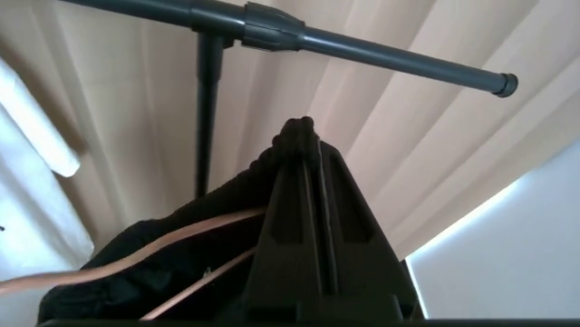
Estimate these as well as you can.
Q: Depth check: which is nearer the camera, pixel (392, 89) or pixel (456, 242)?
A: Pixel (392, 89)
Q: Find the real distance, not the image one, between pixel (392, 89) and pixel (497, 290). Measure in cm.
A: 87.4 cm
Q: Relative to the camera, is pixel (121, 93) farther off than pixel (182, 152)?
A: No
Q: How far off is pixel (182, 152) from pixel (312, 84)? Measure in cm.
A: 37.5 cm
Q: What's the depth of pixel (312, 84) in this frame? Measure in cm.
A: 60.7 cm
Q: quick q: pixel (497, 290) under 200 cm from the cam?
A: Yes
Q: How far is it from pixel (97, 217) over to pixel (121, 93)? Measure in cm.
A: 55.3 cm
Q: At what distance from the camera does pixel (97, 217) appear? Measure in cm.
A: 93.1 cm
